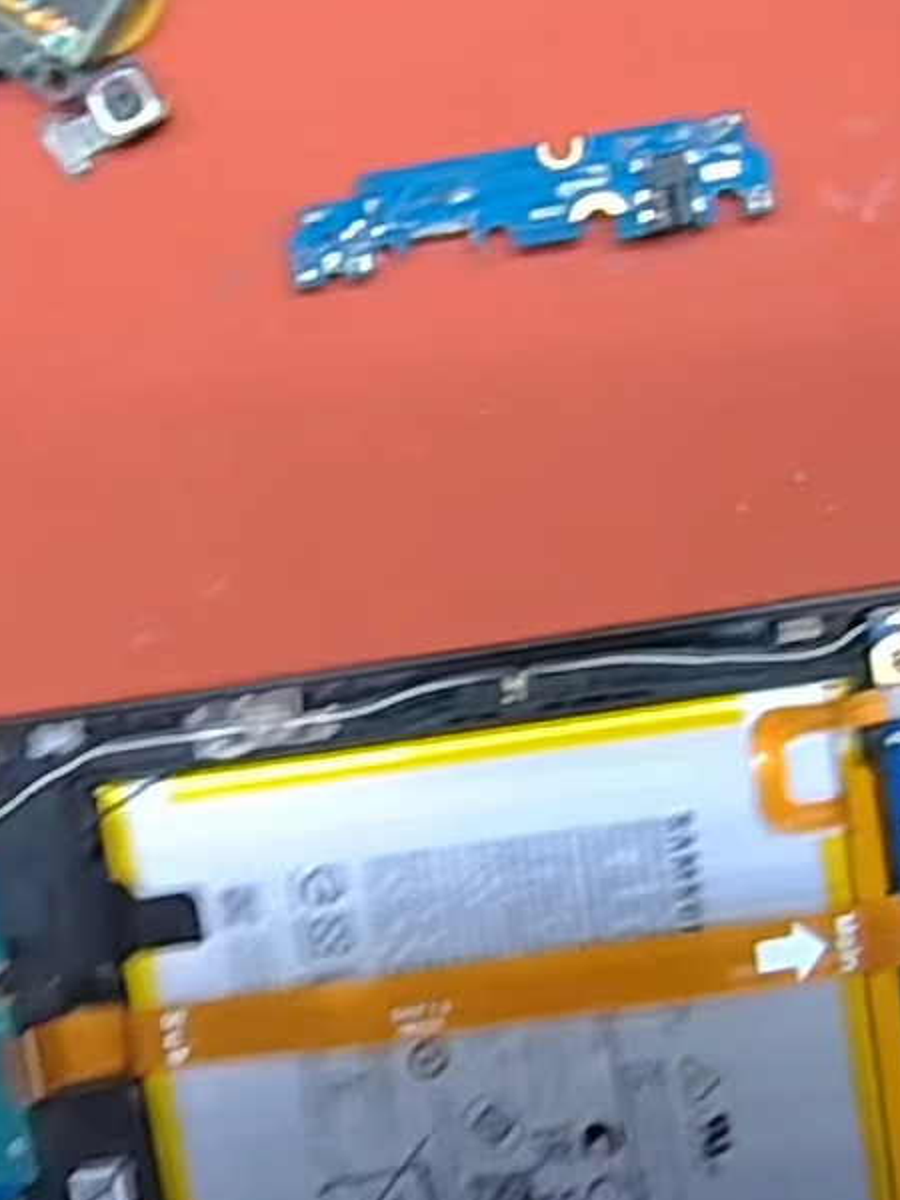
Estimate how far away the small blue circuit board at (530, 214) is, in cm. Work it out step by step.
Endpoints: (288, 245), (772, 164)
Actual size ≈ 7.3 cm
Apparent size = sqrt((772 - 288)^2 + (245 - 164)^2) = 491 px
Focal length ≈ 1250 px
Distance from the camera = focal length * actual size / apparent size = 1250 * 7.3 / 491 = 18.6 cm
